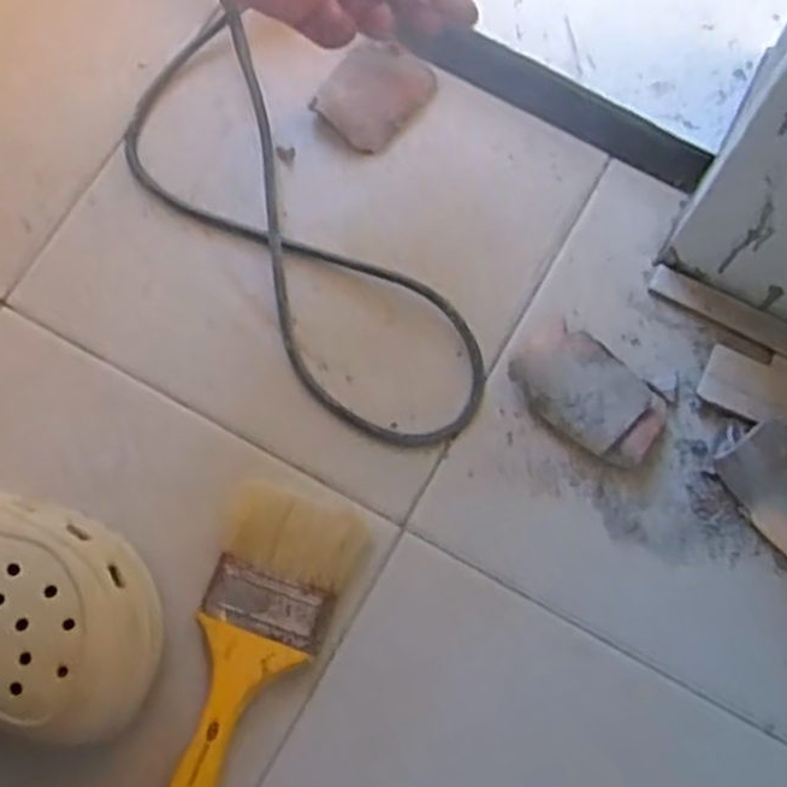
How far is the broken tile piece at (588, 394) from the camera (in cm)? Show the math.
Endpoints: (525, 345), (649, 449)
True size ~ 10.2 cm
Apparent size = sqrt((649 - 525)**2 + (449 - 345)**2) = 162 px
Focal length ~ 910 px
Distance = focal length * true size / apparent size = 910 * 10.2 / 162 = 57.3 cm
